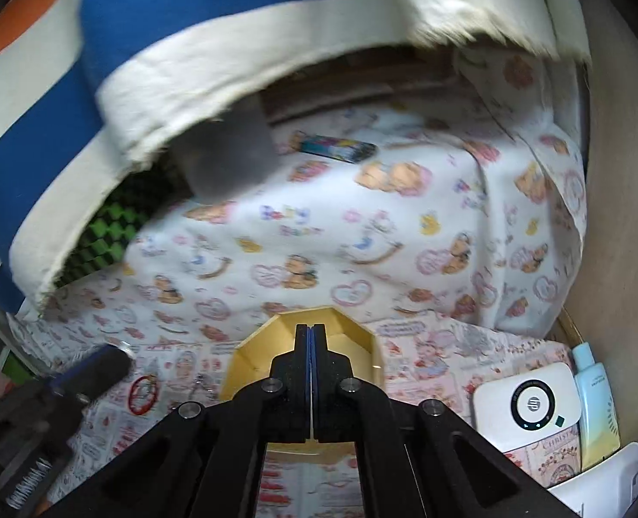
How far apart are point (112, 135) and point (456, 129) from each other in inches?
9.33

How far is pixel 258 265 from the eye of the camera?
0.204 meters

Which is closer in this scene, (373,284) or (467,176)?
(467,176)

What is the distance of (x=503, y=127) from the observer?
0.164 meters

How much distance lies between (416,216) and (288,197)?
0.085 metres

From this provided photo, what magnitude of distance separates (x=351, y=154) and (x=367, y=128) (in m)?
0.071

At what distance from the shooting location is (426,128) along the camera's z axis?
0.610ft

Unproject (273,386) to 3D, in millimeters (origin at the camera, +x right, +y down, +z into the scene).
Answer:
(-14, 41, 77)

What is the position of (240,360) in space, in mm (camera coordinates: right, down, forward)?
(-66, 86, 206)

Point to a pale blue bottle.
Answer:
(597,408)

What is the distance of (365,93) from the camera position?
21.7 centimetres

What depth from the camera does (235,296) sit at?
0.224 meters

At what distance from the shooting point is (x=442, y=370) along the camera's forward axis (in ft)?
0.598

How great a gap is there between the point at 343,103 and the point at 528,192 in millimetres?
182

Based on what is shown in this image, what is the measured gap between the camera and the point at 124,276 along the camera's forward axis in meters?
0.209

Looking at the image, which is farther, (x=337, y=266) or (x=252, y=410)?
(x=337, y=266)

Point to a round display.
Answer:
(525,399)

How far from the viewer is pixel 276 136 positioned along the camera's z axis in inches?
9.39

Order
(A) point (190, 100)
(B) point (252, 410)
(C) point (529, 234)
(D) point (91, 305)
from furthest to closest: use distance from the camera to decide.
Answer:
(D) point (91, 305)
(C) point (529, 234)
(A) point (190, 100)
(B) point (252, 410)
